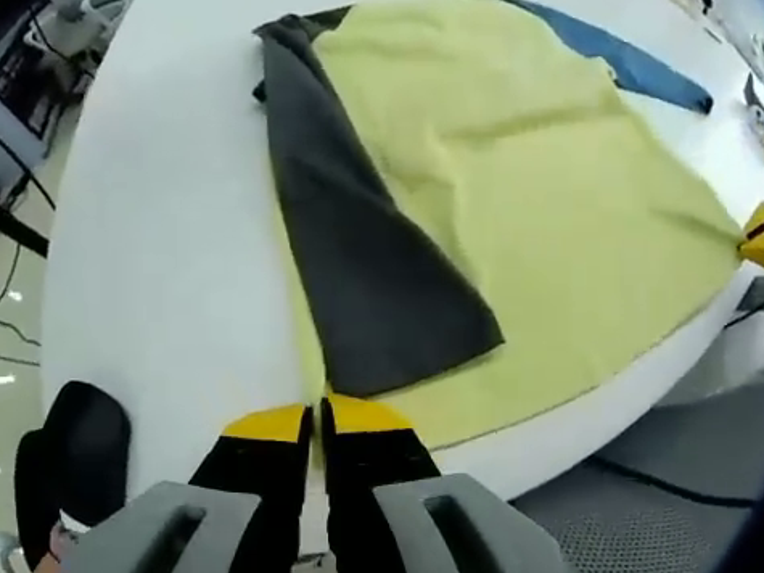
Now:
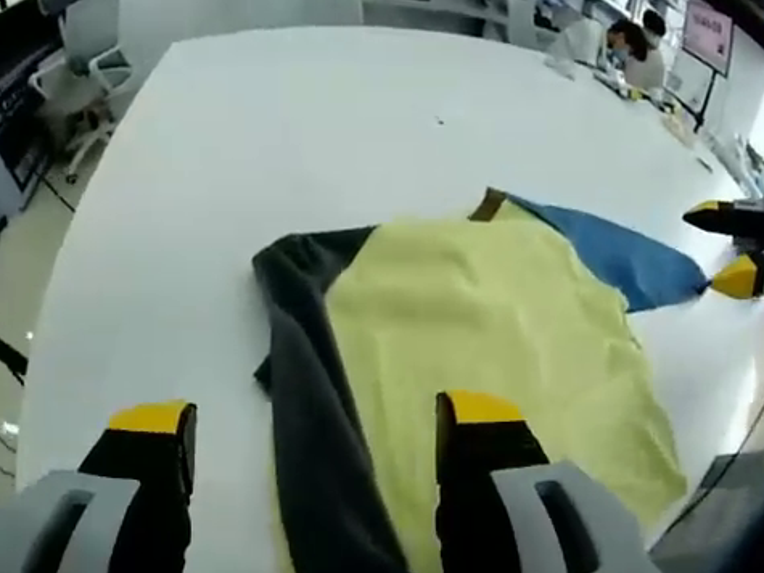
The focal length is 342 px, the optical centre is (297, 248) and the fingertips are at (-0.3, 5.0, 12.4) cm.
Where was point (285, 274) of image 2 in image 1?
[279, 33]
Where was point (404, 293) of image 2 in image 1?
[383, 41]
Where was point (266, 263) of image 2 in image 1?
[261, 31]
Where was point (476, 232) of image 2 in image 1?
[449, 5]
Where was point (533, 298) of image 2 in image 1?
[510, 49]
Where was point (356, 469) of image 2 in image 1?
[351, 142]
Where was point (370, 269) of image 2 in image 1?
[352, 27]
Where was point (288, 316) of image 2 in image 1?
[281, 49]
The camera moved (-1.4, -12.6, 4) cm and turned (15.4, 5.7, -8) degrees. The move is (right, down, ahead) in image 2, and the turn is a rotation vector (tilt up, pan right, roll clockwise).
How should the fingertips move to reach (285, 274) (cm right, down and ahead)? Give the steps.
Same point in image 1: (279, 33)
Lens distortion: too large to triangulate
Depth ≈ 24.3 cm
Right of the camera = (x − centre x) × depth ÷ focal length = (285 − 297) × 24.3 ÷ 342 = -0.9 cm
Down from the camera = (y − centre y) × depth ÷ focal length = (274 − 248) × 24.3 ÷ 342 = 1.8 cm
From the fingertips = (right, down, depth) − fingertips = (-0.9, 1.8, 24.3) − (-0.3, 5.0, 12.4) = (-0.6, -3.2, 11.9) cm
Between the fingers? no
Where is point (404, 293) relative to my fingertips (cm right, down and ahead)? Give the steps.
Same point in image 1: (383, 41)
Lens distortion: too large to triangulate
Depth ≈ 24.7 cm
Right of the camera ≈ 8.0 cm
Down from the camera ≈ 3.4 cm
From the fingertips = (right, down, depth) − fingertips = (8.0, 3.4, 24.7) − (-0.3, 5.0, 12.4) = (8.3, -1.6, 12.3) cm
Between the fingers? no
